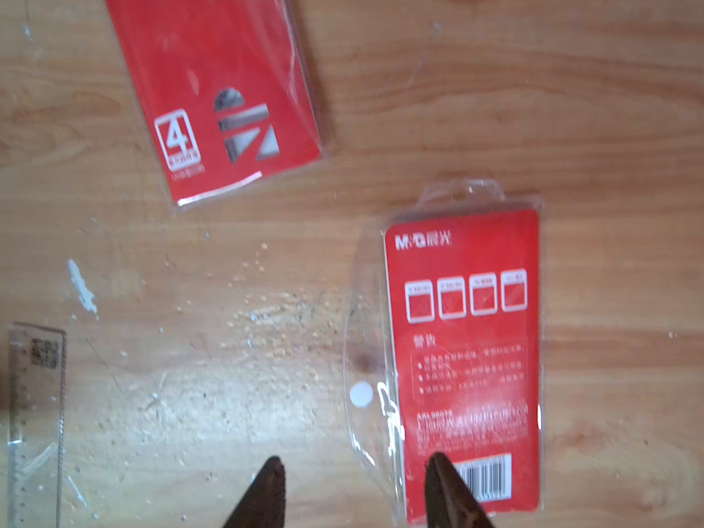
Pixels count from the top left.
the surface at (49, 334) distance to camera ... 19.0 centimetres.
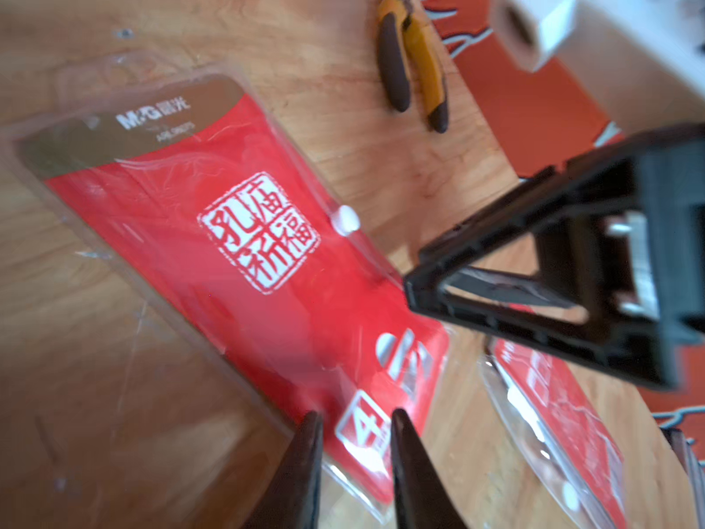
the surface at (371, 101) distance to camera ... 19.9 centimetres.
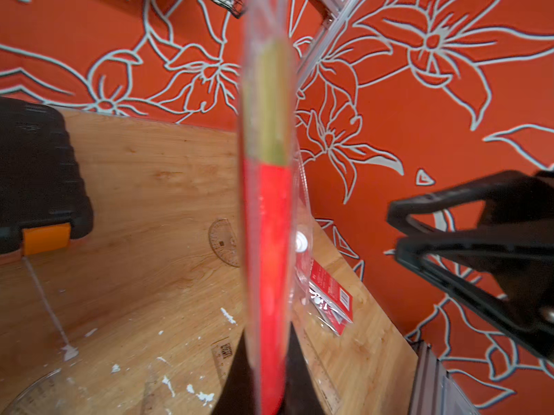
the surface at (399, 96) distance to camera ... 57.0 centimetres.
